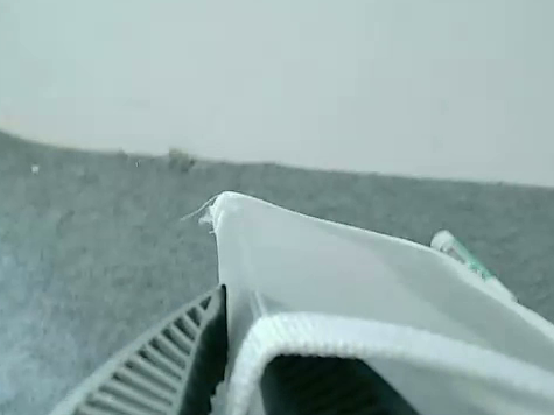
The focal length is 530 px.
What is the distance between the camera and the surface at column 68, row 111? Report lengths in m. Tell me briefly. It's 0.639 meters away.
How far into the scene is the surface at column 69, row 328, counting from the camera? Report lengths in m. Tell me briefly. That's 0.399 meters.
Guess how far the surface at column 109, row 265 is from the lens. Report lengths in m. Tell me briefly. Approximately 0.457 meters.
